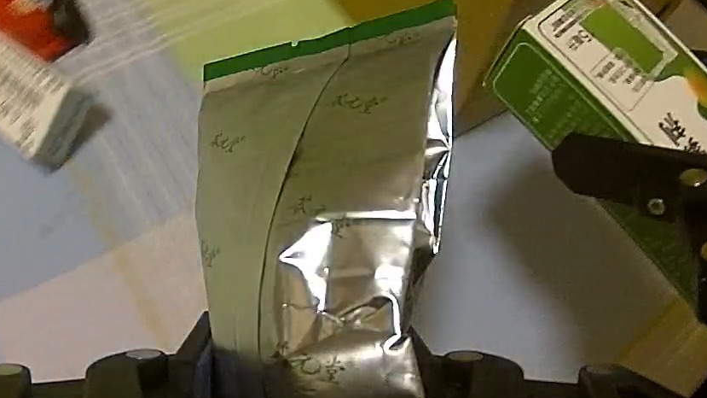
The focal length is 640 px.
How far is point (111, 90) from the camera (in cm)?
32.5
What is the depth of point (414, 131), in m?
0.127
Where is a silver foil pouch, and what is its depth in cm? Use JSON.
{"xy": [321, 141], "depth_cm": 13.1}
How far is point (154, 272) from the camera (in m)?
0.278
